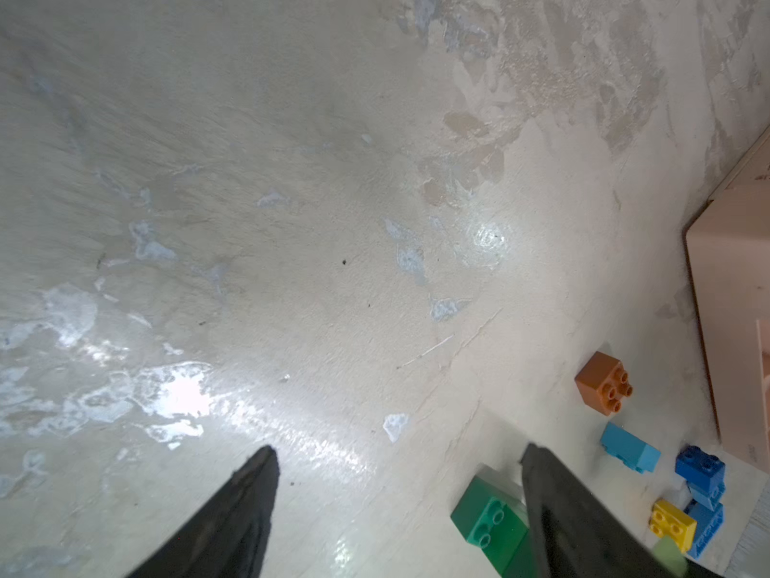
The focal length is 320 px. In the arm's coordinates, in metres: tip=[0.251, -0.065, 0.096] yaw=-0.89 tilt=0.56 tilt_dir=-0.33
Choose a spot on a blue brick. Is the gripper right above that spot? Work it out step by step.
Blue brick: pixel (639, 454)
Where the gripper would land: (336, 363)
Error right in the image ≈ 0.233 m
Error up in the image ≈ -0.111 m
Image right, in the arm's axes = (cos(yaw), sin(yaw)) = (cos(-0.89), sin(-0.89)) = (0.629, -0.777)
Image up, in the arm's axes = (-sin(yaw), cos(yaw)) = (0.777, 0.629)
Move = error right × image right + error up × image up = 0.233 × (0.629, -0.777) + (-0.111) × (0.777, 0.629) = (0.060, -0.251) m
Target = tip + move = (0.251, -0.065) + (0.060, -0.251) = (0.311, -0.316) m
Distance to move = √(0.060² + (-0.251)²) = 0.258 m
Lined up (within 0.02 m)? 0.258 ≥ 0.02, so no
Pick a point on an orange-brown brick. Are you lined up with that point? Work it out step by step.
Orange-brown brick: pixel (600, 380)
Where the gripper would land: (336, 363)
Error right in the image ≈ 0.192 m
Error up in the image ≈ -0.046 m
Image right, in the arm's axes = (cos(yaw), sin(yaw)) = (cos(-0.89), sin(-0.89)) = (0.629, -0.777)
Image up, in the arm's axes = (-sin(yaw), cos(yaw)) = (0.777, 0.629)
Move = error right × image right + error up × image up = 0.192 × (0.629, -0.777) + (-0.046) × (0.777, 0.629) = (0.085, -0.178) m
Target = tip + move = (0.251, -0.065) + (0.085, -0.178) = (0.336, -0.243) m
Distance to move = √(0.085² + (-0.178)²) = 0.197 m
Lined up (within 0.02 m)? 0.197 ≥ 0.02, so no
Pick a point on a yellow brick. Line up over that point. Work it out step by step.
Yellow brick: pixel (671, 522)
Where the gripper would land: (336, 363)
Error right in the image ≈ 0.341 m
Error up in the image ≈ -0.231 m
Image right, in the arm's axes = (cos(yaw), sin(yaw)) = (cos(-0.89), sin(-0.89)) = (0.629, -0.777)
Image up, in the arm's axes = (-sin(yaw), cos(yaw)) = (0.777, 0.629)
Move = error right × image right + error up × image up = 0.341 × (0.629, -0.777) + (-0.231) × (0.777, 0.629) = (0.035, -0.410) m
Target = tip + move = (0.251, -0.065) + (0.035, -0.410) = (0.286, -0.475) m
Distance to move = √(0.035² + (-0.410)²) = 0.411 m
Lined up already (within 0.02 m)? 0.411 ≥ 0.02, so no
